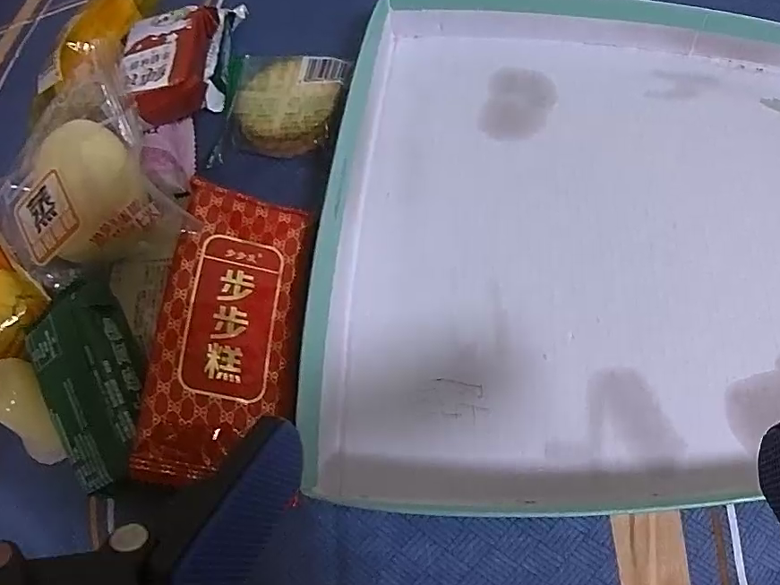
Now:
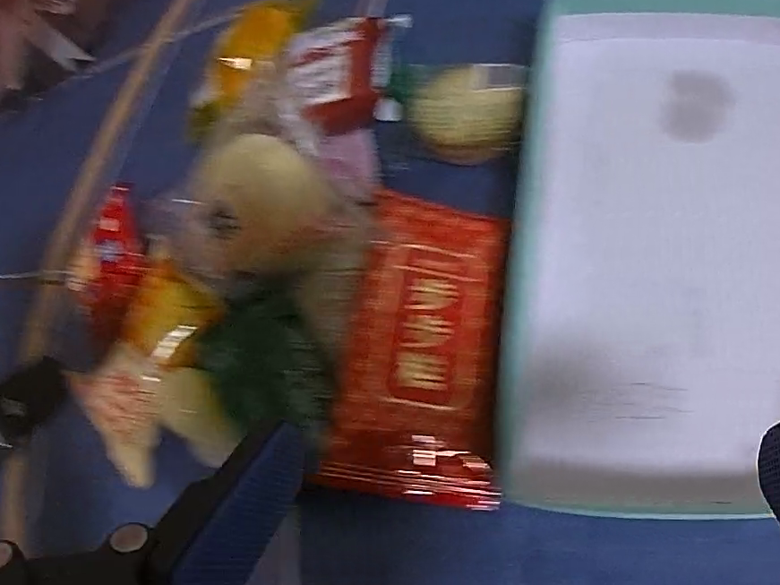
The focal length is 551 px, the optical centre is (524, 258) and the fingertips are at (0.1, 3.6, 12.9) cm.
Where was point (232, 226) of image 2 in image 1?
[50, 212]
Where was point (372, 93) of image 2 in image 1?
[203, 83]
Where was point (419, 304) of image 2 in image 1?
[225, 295]
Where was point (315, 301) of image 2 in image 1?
[129, 291]
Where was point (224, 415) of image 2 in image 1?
[43, 407]
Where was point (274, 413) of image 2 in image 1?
[91, 406]
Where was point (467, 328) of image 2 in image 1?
[269, 320]
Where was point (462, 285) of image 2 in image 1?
[266, 276]
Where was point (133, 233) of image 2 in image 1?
out of view
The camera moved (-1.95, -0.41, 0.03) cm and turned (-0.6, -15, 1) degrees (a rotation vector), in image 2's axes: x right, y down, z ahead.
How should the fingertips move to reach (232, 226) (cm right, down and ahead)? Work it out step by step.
Same point in image 1: (50, 212)
Lens distortion: too large to triangulate
Depth: about 17.6 cm
Right of the camera: about -10.4 cm
Down from the camera: about -1.2 cm
Offset = (right, down, depth) - fingertips = (-10.4, -1.2, 17.6) - (0.1, 3.6, 12.9) = (-10.5, -4.8, 4.7) cm
Between the fingers? no
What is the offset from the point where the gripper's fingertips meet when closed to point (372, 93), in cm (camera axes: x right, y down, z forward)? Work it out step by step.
Same point in image 1: (203, 83)
Lens distortion: too large to triangulate
Depth: about 22.1 cm
Right of the camera: about -6.5 cm
Down from the camera: about -7.0 cm
Offset = (right, down, depth) - fingertips = (-6.5, -7.0, 22.1) - (0.1, 3.6, 12.9) = (-6.6, -10.6, 9.2) cm
Between the fingers? no
